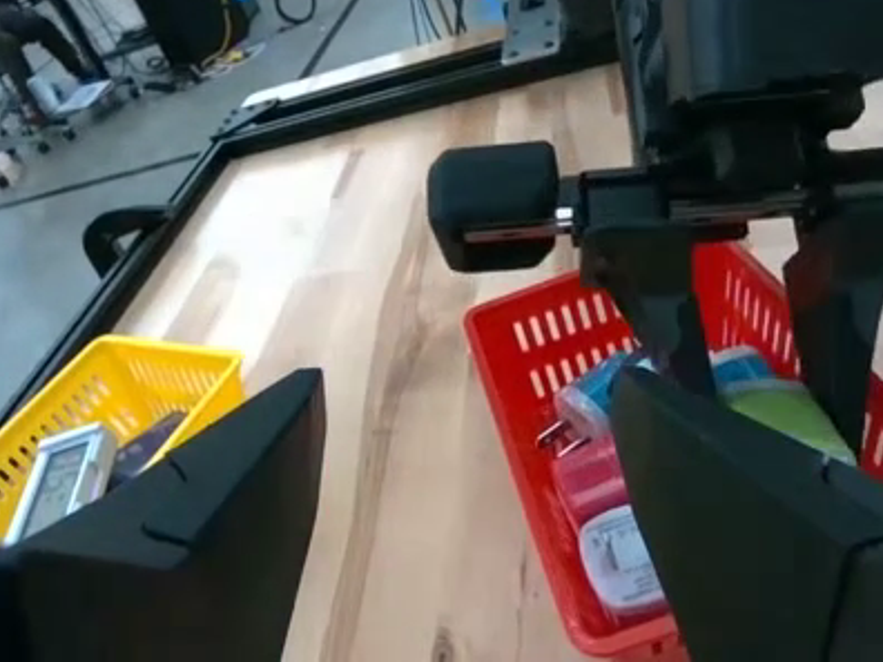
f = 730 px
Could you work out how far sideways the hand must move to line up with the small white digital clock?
15.1 cm to the left

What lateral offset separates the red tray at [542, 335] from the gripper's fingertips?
4.3 cm to the right

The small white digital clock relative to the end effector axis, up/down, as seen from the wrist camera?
12.9 cm down

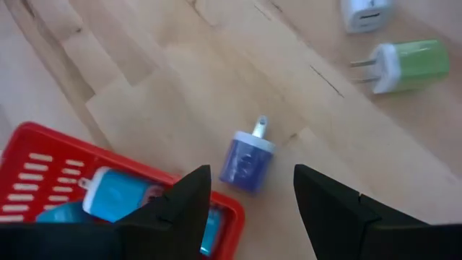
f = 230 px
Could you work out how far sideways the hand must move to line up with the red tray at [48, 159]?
13.6 cm to the left

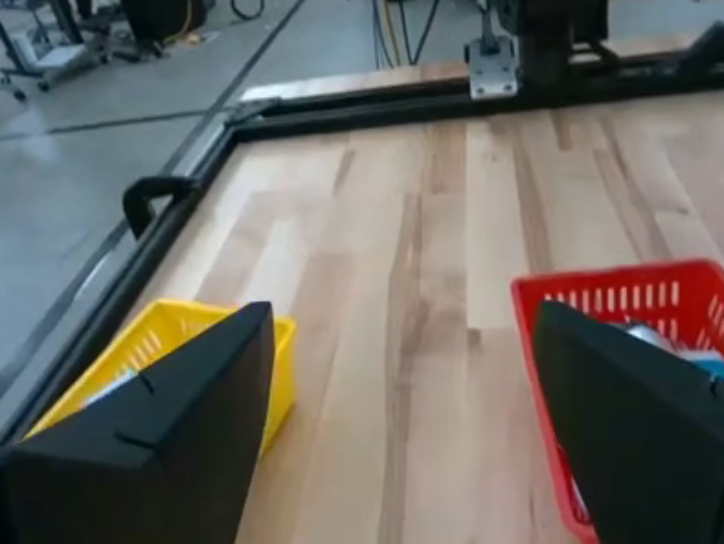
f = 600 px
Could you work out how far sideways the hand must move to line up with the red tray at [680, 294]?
17.2 cm to the right

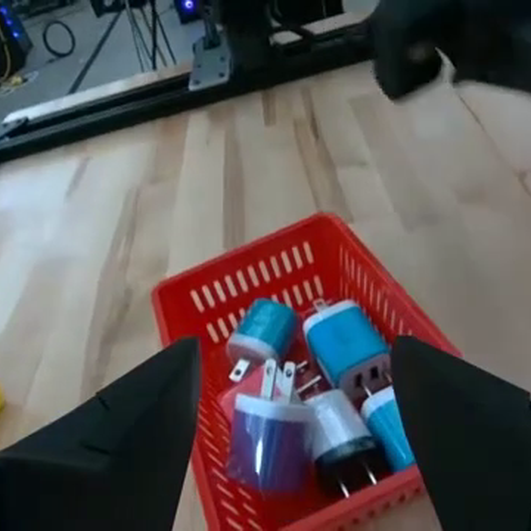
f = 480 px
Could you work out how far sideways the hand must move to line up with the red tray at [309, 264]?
2.0 cm to the right

